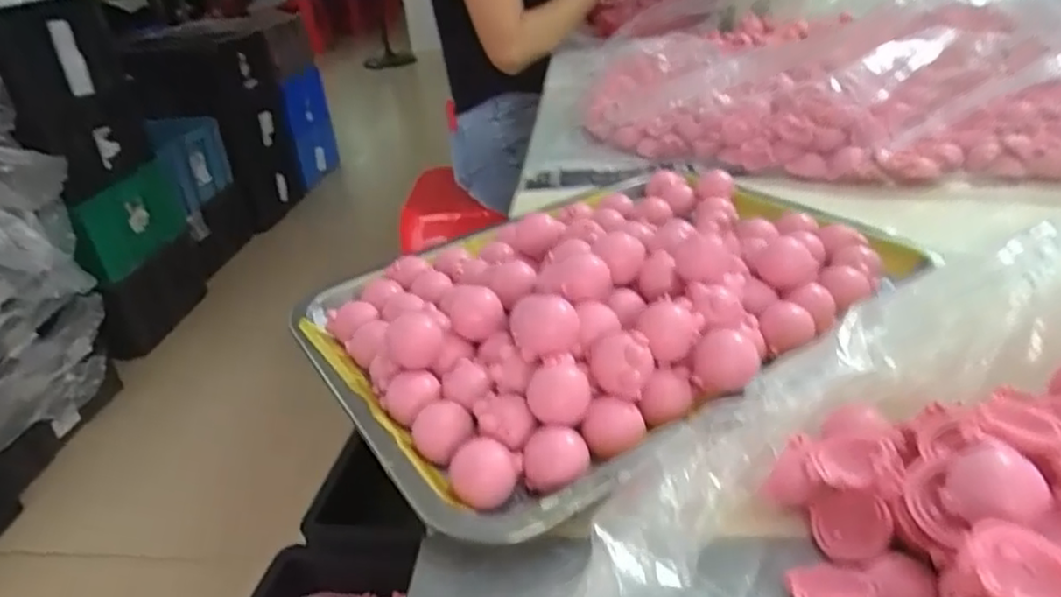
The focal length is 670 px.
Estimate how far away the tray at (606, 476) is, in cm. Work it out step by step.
Edges: (429, 529), (870, 224)
Physical size: about 33.2 cm
Size in the image = sqrt((870 - 429)^2 + (529 - 224)^2) = 536 px
Depth = focal length * physical size / size in the image = 670 * 33.2 / 536 = 41.5 cm
